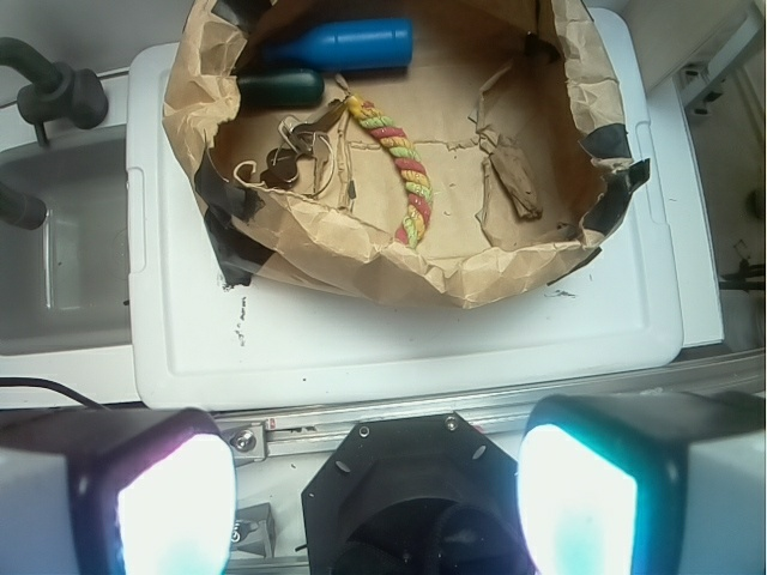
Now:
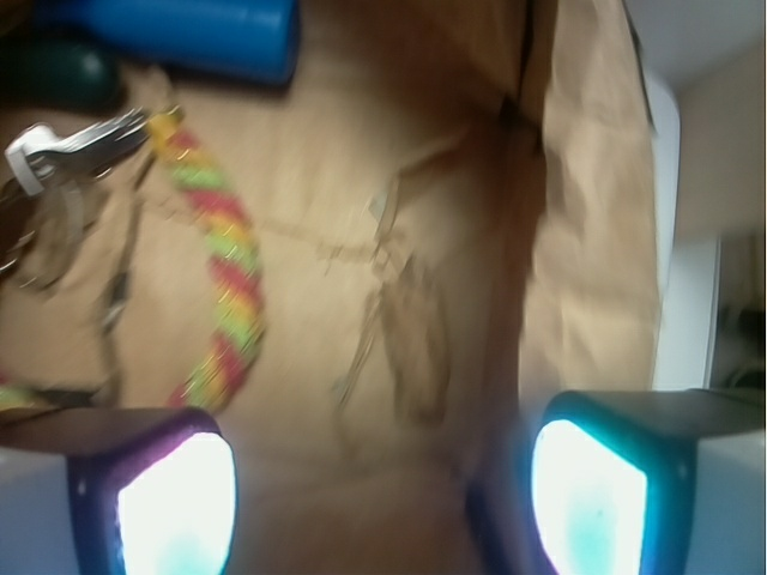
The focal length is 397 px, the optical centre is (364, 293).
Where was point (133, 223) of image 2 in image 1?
[349, 155]
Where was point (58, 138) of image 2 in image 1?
[299, 120]
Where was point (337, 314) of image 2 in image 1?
[468, 176]
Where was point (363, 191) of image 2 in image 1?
[463, 110]
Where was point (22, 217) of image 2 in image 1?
[289, 165]
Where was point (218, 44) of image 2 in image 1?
[373, 53]
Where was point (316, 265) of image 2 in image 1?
[449, 154]
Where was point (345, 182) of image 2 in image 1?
[452, 108]
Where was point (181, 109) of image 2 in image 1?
[356, 93]
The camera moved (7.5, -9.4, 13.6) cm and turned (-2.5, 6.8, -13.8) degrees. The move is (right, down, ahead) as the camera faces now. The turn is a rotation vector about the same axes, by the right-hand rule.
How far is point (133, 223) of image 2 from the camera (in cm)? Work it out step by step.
Same point in image 1: (349, 155)
Lens distortion: small
Without the rotation = (349, 155) rotated by (2.5, -6.8, 13.8) degrees = (338, 129)
Disparity in x = 338 - 133 = 205 px
Pixels from centre = 338 - 364 = -26 px
Depth = (focal length * move right - pixels from centre * move ahead) / disparity = (397 * 7.5 - (-26) * 13.6) / 205 = (2977.5 - (-353.6)) / 205 = 3331.1 / 205 = 16.2 cm
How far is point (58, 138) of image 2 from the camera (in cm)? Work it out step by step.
Same point in image 1: (299, 120)
Lens distortion: too large to triangulate
Estimated depth: about 15.3 cm
